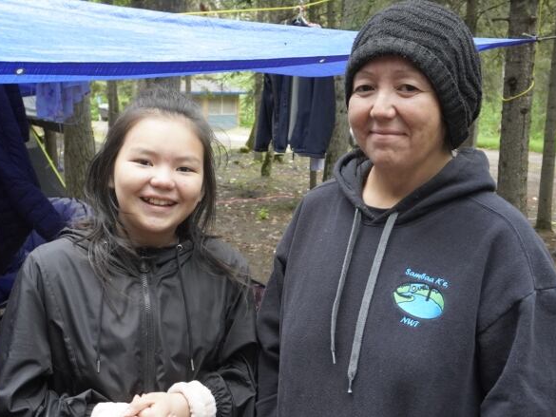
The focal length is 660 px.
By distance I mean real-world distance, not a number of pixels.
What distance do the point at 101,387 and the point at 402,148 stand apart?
84cm

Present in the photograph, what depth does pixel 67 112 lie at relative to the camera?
5.69 metres

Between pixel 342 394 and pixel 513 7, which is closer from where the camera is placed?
pixel 342 394

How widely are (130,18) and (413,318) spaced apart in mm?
3363

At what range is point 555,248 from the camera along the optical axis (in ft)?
24.5

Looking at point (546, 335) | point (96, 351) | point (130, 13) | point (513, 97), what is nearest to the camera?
point (546, 335)

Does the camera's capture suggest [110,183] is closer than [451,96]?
No

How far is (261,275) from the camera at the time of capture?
6.29 meters

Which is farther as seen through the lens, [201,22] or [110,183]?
[201,22]

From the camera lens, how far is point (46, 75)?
8.28ft

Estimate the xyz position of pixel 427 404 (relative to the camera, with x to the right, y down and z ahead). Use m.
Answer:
(0.27, 0.36, 1.21)

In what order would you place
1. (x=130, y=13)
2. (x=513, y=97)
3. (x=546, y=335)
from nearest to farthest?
(x=546, y=335) < (x=130, y=13) < (x=513, y=97)

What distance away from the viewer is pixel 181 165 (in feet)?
5.21

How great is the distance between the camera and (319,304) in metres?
1.37

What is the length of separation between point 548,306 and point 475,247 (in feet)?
0.52

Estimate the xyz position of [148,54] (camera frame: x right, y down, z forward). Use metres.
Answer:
(-0.58, -0.69, 2.96)

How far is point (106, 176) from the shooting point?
167 centimetres

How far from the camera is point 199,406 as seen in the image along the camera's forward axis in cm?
149

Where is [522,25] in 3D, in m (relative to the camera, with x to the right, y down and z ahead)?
(2.16, -1.63, 5.96)

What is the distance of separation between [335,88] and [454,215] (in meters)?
5.65

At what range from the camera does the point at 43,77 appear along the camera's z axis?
258cm

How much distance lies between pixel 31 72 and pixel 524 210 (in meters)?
5.23

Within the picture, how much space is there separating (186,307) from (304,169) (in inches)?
535
